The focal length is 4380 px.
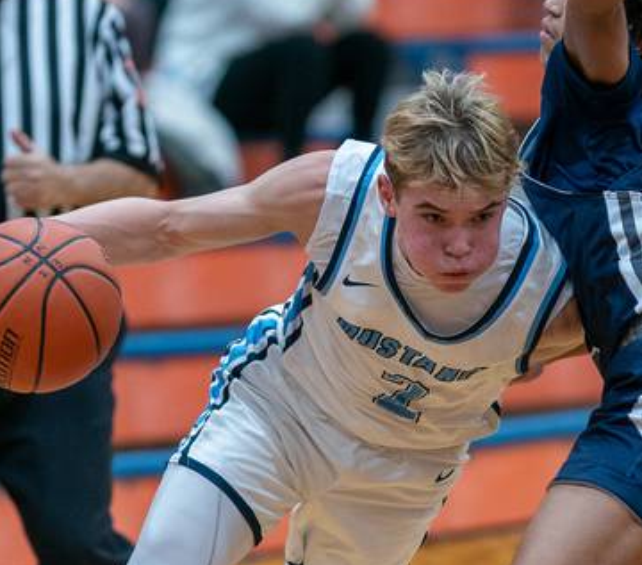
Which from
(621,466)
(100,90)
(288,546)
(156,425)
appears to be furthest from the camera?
(156,425)

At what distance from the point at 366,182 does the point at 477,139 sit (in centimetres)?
54

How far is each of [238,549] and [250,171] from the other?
7.83 meters

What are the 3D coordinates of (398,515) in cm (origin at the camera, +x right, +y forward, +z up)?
(14, 769, -41)

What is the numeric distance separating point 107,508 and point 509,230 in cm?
219

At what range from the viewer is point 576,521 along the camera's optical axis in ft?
21.5

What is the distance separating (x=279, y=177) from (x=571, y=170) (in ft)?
1.57

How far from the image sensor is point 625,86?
6.84 metres

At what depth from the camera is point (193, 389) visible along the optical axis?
1314cm

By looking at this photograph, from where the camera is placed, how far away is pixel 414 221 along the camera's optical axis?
22.0ft

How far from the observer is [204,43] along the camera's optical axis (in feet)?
48.7

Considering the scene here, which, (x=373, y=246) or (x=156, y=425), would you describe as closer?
(x=373, y=246)

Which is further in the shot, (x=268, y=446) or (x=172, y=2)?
(x=172, y=2)

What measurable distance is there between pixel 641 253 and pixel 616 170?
163 mm

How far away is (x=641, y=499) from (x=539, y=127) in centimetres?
80

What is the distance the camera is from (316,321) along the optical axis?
7.46 meters

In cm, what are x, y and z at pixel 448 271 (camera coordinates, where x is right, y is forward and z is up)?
(20, 671, 2)

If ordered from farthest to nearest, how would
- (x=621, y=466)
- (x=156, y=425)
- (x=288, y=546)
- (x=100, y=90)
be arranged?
(x=156, y=425) → (x=100, y=90) → (x=288, y=546) → (x=621, y=466)

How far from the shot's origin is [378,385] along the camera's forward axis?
7.32 m

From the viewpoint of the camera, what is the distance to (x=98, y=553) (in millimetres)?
8781

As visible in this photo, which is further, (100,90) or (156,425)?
(156,425)

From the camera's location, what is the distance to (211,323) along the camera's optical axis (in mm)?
14052

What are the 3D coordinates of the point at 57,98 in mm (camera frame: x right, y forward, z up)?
(-546, 9132, 381)
